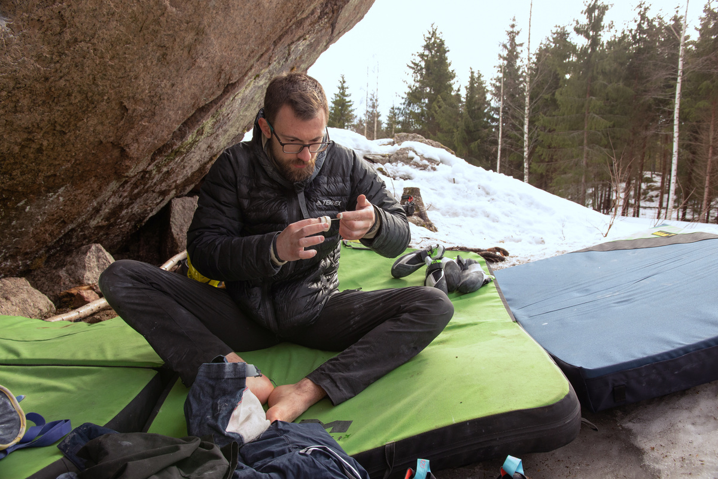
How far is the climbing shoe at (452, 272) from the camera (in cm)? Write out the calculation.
Edges: (444, 256), (452, 292)
Physical size parallel to the image plane ≈ 25.7 cm
Apparent size = √((452 - 444)² + (292 - 256)²) = 37 px
Focal length ≈ 410 px
Depth = focal length · physical size / apparent size = 410 · 25.7 / 37 = 284.8 cm
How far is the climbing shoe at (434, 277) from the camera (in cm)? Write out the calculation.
Edges: (439, 259), (439, 289)
Physical size parallel to the image plane ≈ 21.0 cm
Apparent size = 289 - 259 = 30 px
Depth = focal length · physical size / apparent size = 410 · 21.0 / 30 = 287.0 cm
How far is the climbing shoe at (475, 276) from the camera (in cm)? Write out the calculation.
Edges: (471, 258), (471, 292)
Physical size parallel to the image plane ≈ 24.0 cm
Apparent size = 292 - 258 = 34 px
Depth = focal length · physical size / apparent size = 410 · 24.0 / 34 = 289.4 cm
